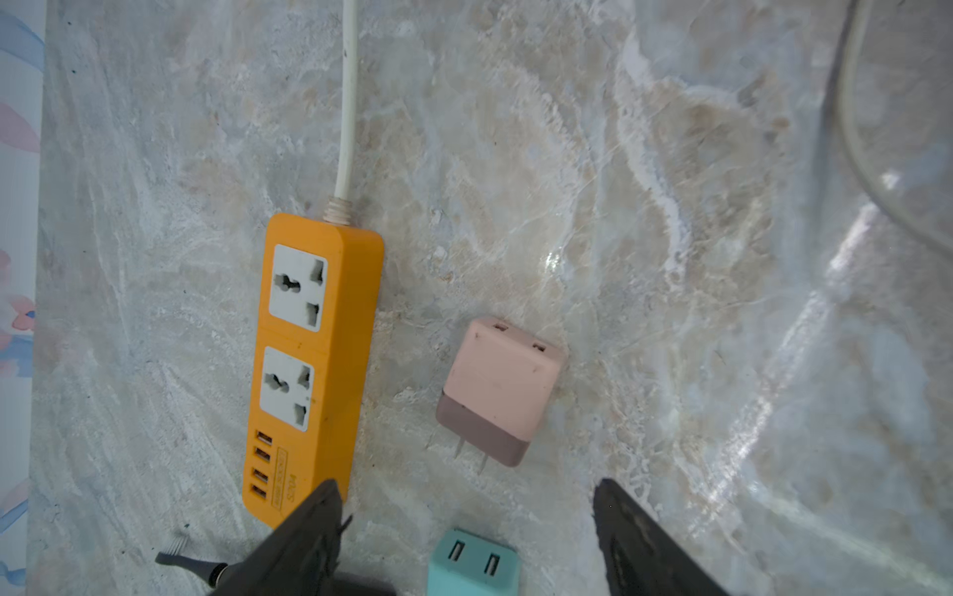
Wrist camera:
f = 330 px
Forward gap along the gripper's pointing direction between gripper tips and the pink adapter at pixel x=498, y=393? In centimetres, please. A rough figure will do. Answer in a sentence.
Looking down the gripper's axis, the fingertips are behind the pink adapter at pixel x=498, y=393 by 4 centimetres.
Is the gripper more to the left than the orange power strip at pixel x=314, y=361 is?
Nope
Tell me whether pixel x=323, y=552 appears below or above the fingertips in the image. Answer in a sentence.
In the image, pixel x=323, y=552 is below the fingertips.
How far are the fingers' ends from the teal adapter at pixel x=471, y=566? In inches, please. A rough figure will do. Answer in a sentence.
From the end effector fingertips to the teal adapter at pixel x=471, y=566 it is 3 inches.
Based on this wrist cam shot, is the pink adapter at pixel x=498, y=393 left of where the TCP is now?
Nope
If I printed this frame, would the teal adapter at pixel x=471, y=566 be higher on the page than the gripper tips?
Nope.
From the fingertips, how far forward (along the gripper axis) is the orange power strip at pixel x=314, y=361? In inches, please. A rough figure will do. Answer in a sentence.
The remaining forward travel before the fingers are even with the orange power strip at pixel x=314, y=361 is 3 inches.
